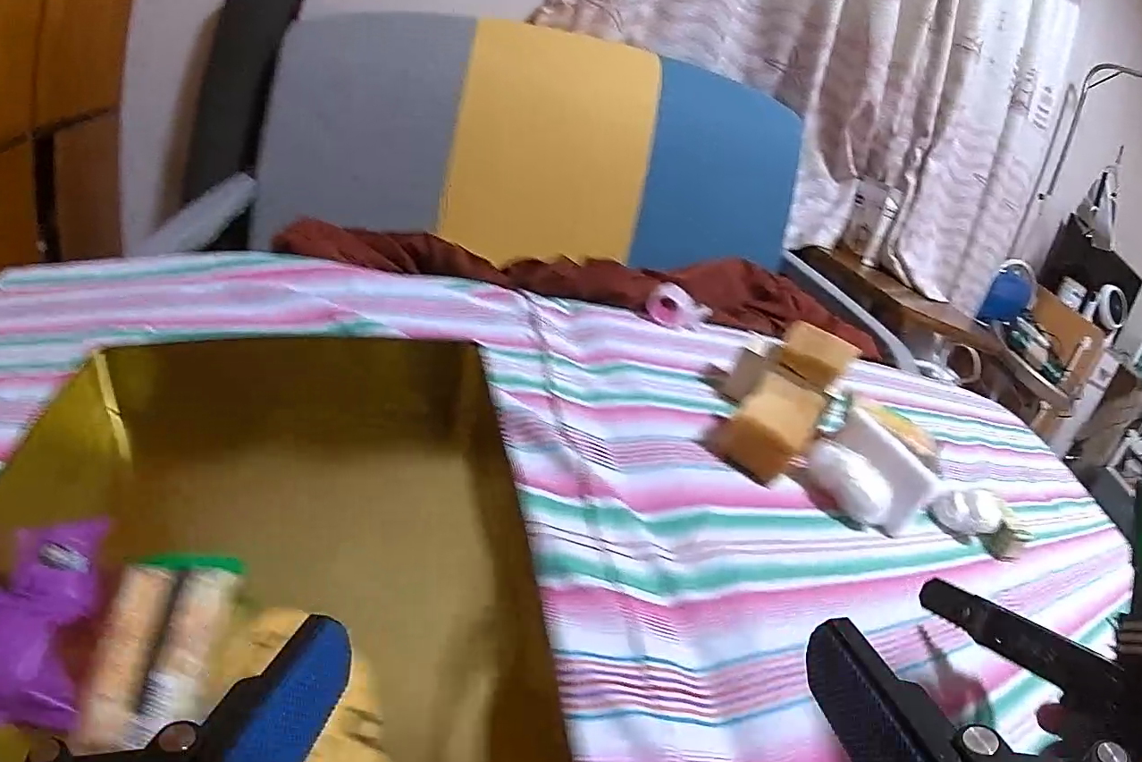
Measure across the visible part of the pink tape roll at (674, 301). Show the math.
Actual size ≈ 6.2 cm
Edges: (650, 293), (698, 324)
Size in the image = sqrt((698 - 650)^2 + (324 - 293)^2) = 57 px
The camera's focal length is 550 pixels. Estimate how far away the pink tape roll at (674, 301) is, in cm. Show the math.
Distance from the camera = focal length * actual size / size in the image = 550 * 6.2 / 57 = 59.8 cm
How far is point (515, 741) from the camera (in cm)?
20.2
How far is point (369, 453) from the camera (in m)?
0.313
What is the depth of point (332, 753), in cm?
14.5
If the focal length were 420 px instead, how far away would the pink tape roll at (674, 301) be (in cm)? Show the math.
Distance from the camera = focal length * actual size / size in the image = 420 * 6.2 / 57 = 45.7 cm
